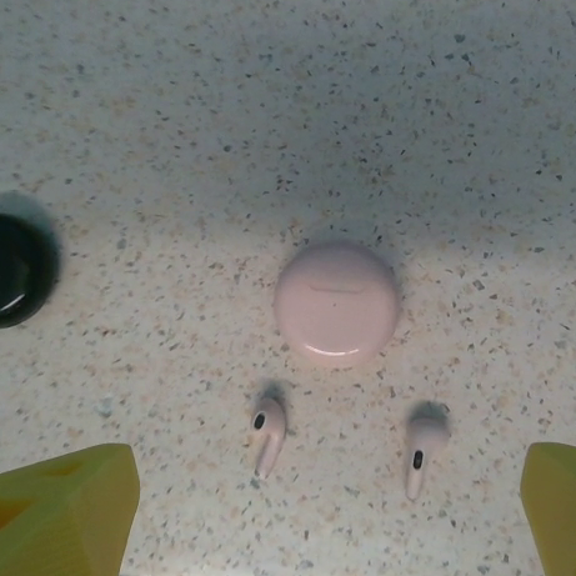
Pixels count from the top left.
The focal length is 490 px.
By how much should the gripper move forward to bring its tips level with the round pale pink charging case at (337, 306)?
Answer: about 9.5 centimetres
